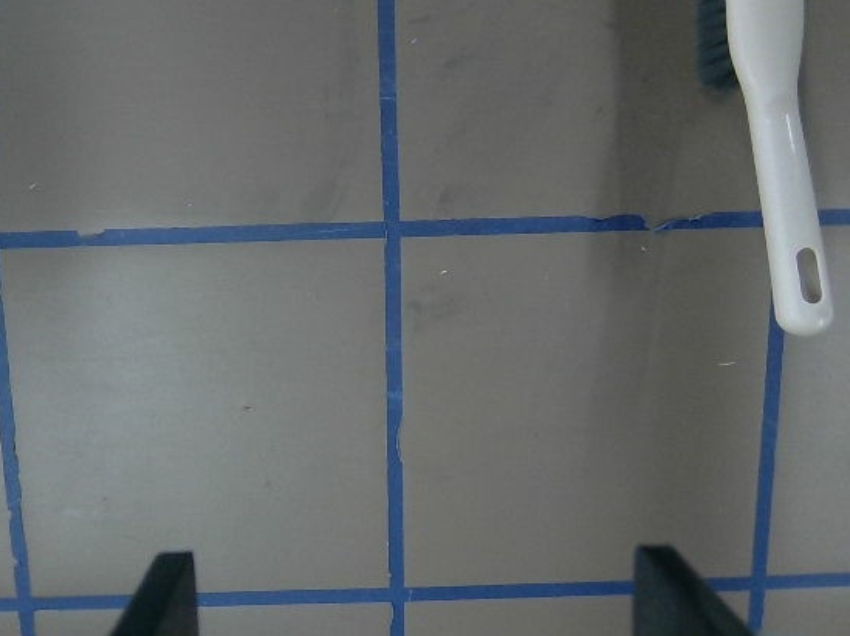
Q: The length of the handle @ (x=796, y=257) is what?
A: My estimate is 12.4 cm.
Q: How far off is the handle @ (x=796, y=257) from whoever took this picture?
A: Somewhere near 36.0 cm.
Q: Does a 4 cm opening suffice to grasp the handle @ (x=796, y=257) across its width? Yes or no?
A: Yes.
